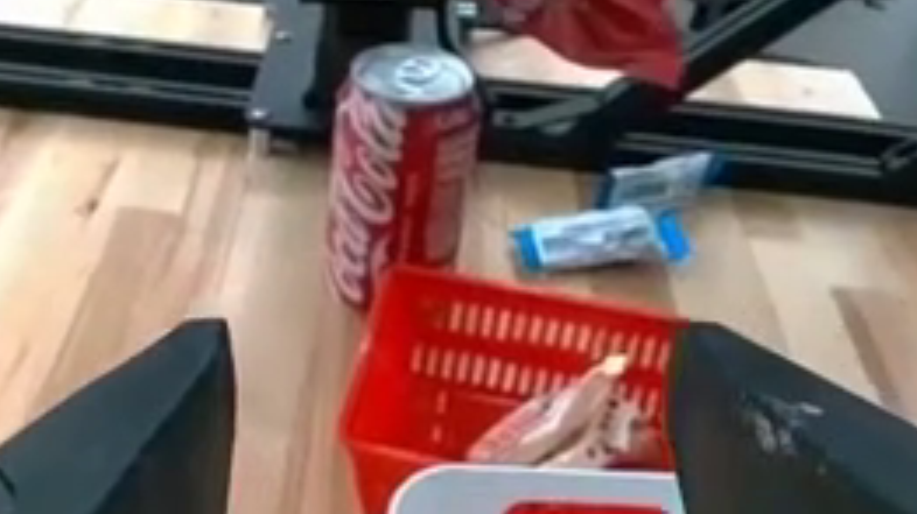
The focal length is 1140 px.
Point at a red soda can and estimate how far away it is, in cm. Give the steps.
Location: (404, 124)
Edges: (334, 172), (470, 181)
Size in the image = √((470 - 334)² + (181 - 172)²) = 136 px
Physical size ≈ 6.2 cm
Depth = focal length × physical size / size in the image = 1140 × 6.2 / 136 = 52.0 cm
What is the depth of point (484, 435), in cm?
49.1
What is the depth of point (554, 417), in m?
0.47
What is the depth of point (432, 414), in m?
0.50
